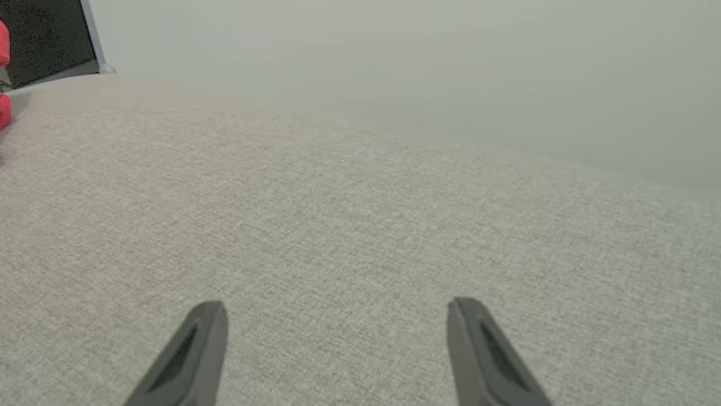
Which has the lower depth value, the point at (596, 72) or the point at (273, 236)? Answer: The point at (273, 236) is the nearer one.
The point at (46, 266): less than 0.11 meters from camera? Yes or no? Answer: No
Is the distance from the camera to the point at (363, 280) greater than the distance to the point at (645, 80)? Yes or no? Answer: No
